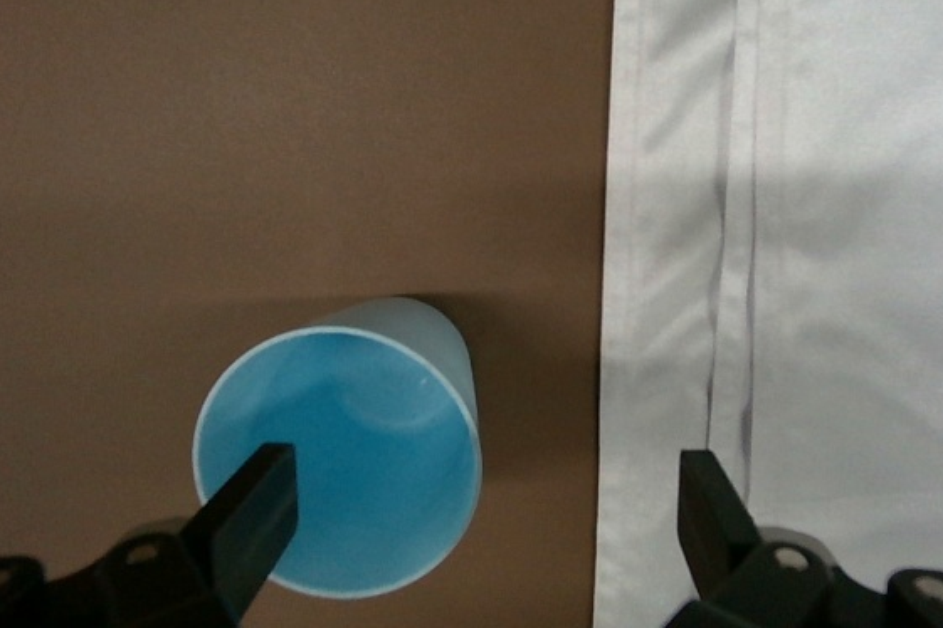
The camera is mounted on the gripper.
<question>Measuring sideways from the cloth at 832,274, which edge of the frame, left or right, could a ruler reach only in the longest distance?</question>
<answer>left</answer>
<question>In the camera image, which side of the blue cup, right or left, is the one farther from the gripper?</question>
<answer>left</answer>
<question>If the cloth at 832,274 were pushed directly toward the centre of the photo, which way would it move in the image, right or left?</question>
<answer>left</answer>
